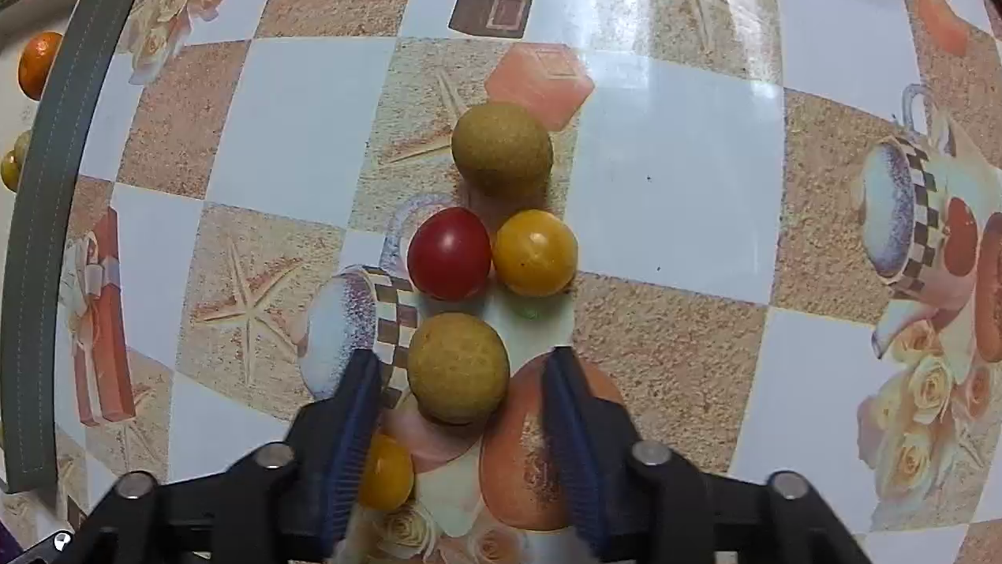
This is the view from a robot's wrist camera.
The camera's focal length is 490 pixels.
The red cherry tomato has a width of 2.1 cm.
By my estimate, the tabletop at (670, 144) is 12.7 cm from the camera.
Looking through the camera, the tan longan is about 11.0 cm away.
